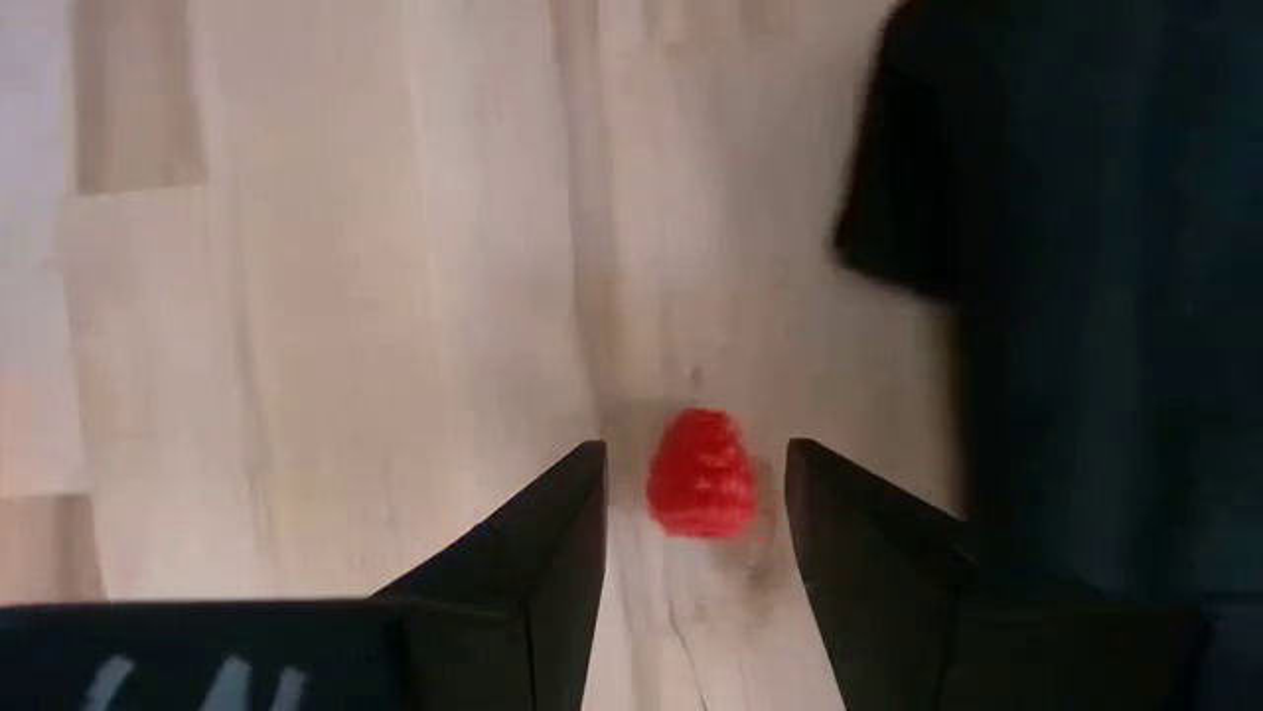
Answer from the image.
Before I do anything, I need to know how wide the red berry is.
Close to 2.3 cm.
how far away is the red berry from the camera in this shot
Estimated at 13.3 cm.
